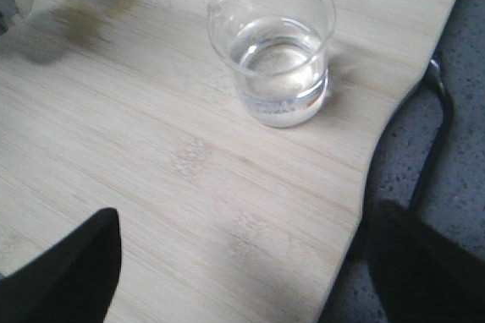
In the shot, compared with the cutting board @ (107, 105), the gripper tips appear lower.
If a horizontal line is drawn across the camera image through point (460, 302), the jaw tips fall above it.
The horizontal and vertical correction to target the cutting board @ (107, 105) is 7.5 centimeters to the left and 0.1 centimeters up.
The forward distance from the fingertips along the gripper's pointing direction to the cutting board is 11.4 centimeters.
